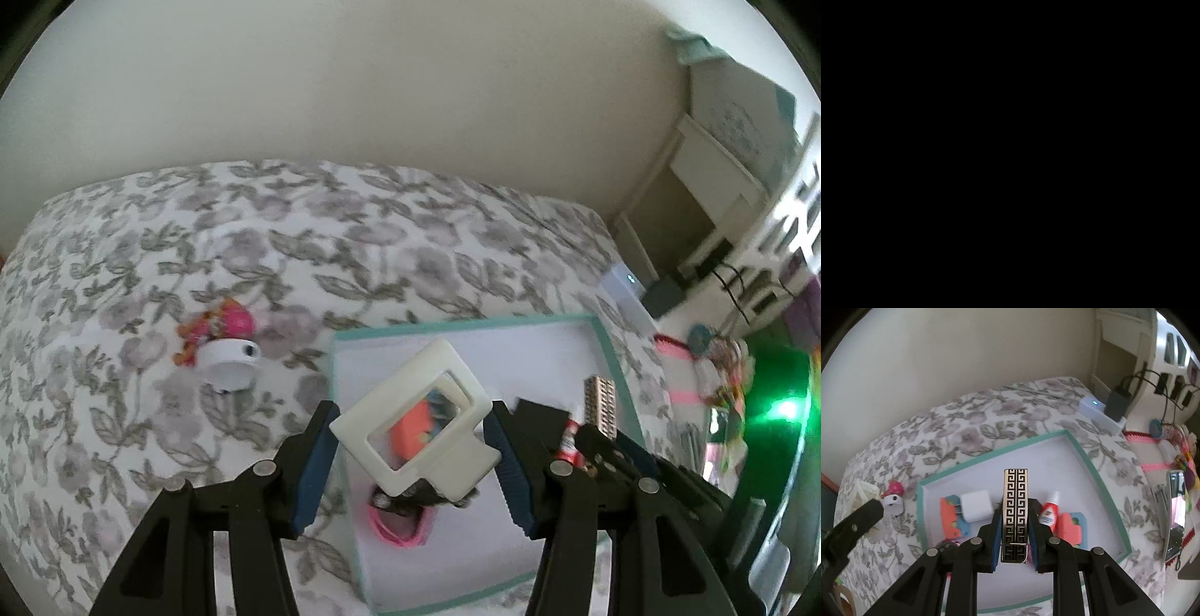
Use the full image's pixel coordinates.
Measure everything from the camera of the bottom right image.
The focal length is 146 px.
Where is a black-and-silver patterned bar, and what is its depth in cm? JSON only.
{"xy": [1015, 492], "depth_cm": 11.7}
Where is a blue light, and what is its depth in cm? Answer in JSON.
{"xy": [1095, 403], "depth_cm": 26.4}
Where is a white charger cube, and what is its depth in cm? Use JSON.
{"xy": [976, 506], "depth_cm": 19.3}
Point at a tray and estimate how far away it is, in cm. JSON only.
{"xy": [991, 455], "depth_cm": 23.9}
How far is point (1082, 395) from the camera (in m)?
0.325
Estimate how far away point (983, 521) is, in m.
0.211
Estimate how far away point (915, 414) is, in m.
0.425
